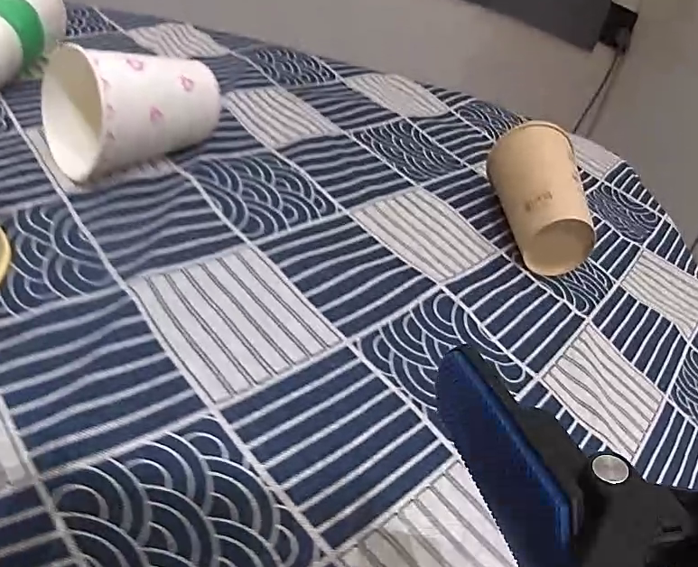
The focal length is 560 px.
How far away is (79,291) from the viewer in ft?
0.750

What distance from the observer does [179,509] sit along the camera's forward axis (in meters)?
0.178

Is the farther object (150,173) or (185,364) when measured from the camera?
(150,173)

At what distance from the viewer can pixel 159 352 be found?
0.732ft

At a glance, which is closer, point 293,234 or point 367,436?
point 367,436

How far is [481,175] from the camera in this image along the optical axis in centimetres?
43.1

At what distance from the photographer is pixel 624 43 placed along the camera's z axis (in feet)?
3.171

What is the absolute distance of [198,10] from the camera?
38.01 inches

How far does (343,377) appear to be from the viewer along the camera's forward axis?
0.808 feet

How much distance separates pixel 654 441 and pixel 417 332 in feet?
0.519

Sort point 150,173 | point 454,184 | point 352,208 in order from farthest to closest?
point 454,184, point 352,208, point 150,173

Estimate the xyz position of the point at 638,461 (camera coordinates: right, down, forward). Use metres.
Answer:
(0.160, 0.098, 0.260)

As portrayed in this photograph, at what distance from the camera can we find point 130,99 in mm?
258

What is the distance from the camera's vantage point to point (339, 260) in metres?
0.300

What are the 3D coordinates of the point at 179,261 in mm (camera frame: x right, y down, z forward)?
(-83, -10, 264)

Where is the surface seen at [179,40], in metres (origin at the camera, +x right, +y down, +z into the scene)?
(-0.152, -0.226, 0.463)

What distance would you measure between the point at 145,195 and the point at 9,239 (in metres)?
0.083

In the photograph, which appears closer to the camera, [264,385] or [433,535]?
[433,535]

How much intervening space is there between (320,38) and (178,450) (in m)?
0.965

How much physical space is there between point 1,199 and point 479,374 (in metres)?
0.259

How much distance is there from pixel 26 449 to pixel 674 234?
0.518 meters

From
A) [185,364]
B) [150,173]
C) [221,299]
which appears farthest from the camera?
[150,173]

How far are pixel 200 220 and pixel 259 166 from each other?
0.074m
